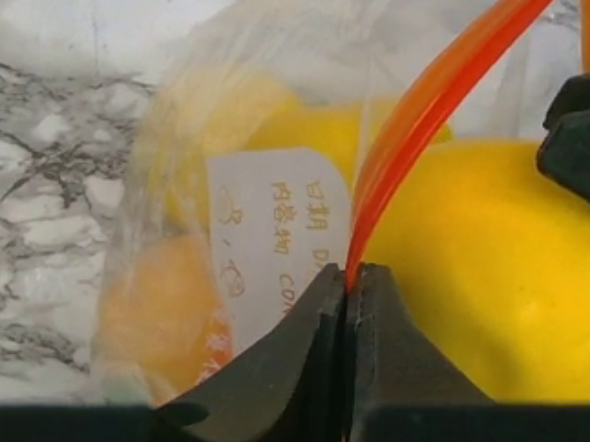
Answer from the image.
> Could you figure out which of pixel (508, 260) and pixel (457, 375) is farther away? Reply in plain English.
Pixel (508, 260) is farther.
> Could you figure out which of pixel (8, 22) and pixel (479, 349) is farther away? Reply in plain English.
Pixel (8, 22) is farther.
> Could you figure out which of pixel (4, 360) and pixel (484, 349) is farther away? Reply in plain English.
Pixel (4, 360) is farther.
